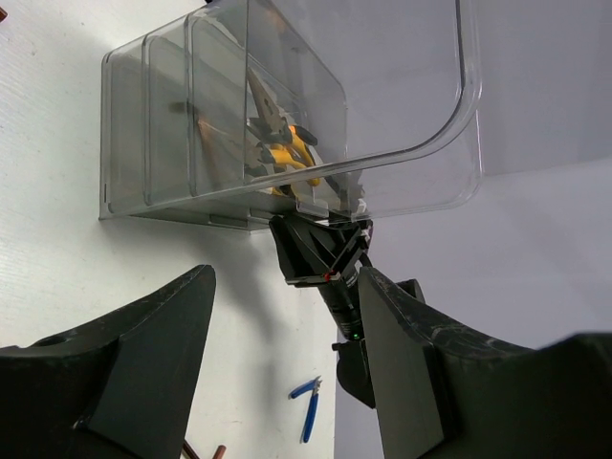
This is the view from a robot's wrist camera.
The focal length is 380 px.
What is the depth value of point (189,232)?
448 mm
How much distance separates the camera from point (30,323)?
281 mm
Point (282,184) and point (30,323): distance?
218 mm
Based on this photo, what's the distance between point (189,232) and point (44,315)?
184 mm
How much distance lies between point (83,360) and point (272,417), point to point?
557 mm
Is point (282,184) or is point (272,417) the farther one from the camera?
point (272,417)
